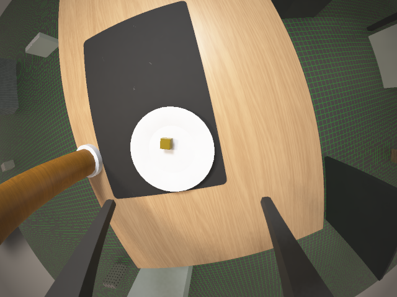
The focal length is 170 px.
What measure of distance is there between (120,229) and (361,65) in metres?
2.26

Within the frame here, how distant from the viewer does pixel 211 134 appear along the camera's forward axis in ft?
1.22

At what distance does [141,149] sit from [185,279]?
129.6 centimetres

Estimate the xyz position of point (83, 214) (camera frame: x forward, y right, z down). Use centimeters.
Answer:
(161.7, -135.1, 77.6)

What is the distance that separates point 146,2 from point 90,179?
20.05 inches

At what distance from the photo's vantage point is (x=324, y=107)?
1182 mm

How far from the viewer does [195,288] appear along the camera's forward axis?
5.522 feet

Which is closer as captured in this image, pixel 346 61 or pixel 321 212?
pixel 321 212

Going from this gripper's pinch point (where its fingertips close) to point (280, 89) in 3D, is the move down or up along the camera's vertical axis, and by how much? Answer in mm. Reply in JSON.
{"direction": "up", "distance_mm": 169}

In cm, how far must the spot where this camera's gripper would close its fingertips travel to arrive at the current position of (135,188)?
34.3

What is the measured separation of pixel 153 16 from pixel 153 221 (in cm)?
52.9

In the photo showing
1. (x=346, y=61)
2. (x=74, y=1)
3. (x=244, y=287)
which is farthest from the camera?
(x=244, y=287)

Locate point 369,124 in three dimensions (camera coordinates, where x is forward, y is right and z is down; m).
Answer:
(1.141, 1.763, -0.245)

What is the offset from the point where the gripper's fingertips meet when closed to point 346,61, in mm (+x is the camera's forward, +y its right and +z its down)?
(954, 1411, -858)

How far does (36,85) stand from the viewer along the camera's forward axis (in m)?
1.38

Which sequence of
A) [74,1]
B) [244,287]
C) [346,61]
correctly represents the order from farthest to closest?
[244,287], [346,61], [74,1]

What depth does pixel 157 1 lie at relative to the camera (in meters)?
0.32

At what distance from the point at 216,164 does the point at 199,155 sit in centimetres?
4.5

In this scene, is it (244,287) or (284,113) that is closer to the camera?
(284,113)

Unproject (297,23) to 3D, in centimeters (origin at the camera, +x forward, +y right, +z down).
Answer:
(106.1, 86.9, -110.4)

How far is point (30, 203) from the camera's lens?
171 millimetres

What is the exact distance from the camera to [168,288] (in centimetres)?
105.0

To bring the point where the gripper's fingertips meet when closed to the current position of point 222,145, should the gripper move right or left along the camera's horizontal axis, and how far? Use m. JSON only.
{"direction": "right", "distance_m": 0.062}

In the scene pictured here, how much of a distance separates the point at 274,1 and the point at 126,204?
5.694 feet

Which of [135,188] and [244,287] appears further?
[244,287]

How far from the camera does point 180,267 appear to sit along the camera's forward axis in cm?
127.2

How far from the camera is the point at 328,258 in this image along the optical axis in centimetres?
146.3
